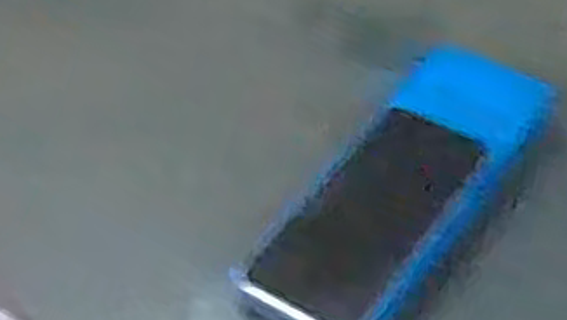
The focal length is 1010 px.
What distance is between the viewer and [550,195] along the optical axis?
24.21 inches

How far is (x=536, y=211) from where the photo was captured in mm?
606

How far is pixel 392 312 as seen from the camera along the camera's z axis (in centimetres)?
54.6

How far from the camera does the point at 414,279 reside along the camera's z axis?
55.9 centimetres

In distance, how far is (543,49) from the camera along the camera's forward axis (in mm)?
768

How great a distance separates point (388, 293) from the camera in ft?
1.81

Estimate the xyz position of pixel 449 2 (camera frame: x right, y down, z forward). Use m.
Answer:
(0.134, -0.127, 0.807)

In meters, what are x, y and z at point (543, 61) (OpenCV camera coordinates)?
(0.197, -0.075, 0.753)

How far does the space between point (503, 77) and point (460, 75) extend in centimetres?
3.1

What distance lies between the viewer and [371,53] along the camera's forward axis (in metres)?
0.80

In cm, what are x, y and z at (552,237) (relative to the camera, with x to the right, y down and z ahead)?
(16.2, 4.7, 59.8)

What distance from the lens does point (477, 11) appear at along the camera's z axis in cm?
80.1

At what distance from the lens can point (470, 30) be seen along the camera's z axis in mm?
790
